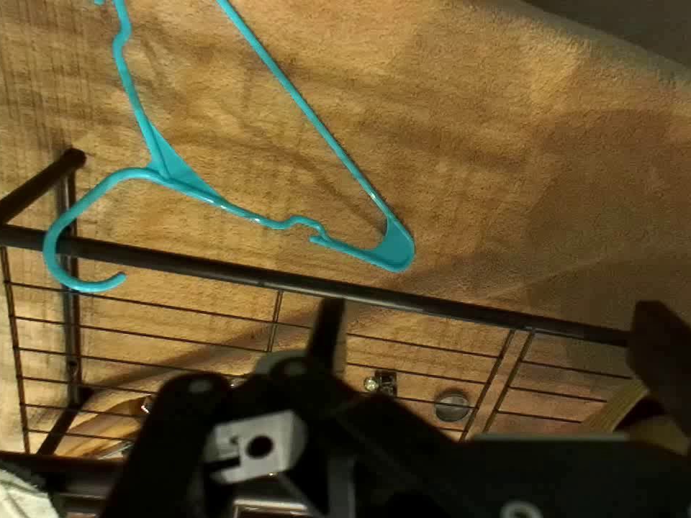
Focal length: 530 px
depth check: the rack near x=383, y=295 beyond the spot at pixel x=687, y=255? nope
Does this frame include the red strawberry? nope
